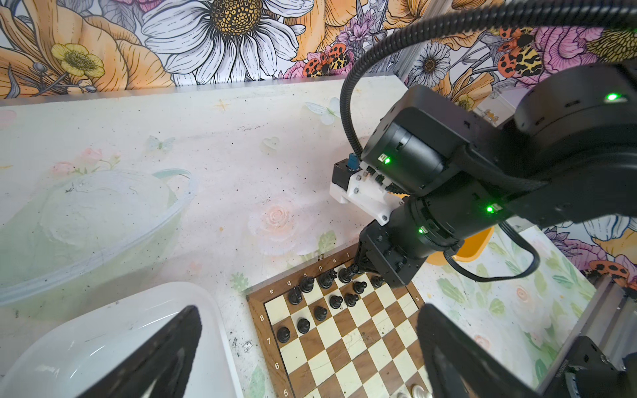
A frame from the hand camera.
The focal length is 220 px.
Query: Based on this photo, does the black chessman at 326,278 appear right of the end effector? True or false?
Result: True.
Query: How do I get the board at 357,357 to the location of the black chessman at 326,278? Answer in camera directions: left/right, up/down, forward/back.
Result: 3.7 cm to the left; 8.3 cm up; 3.1 cm forward.
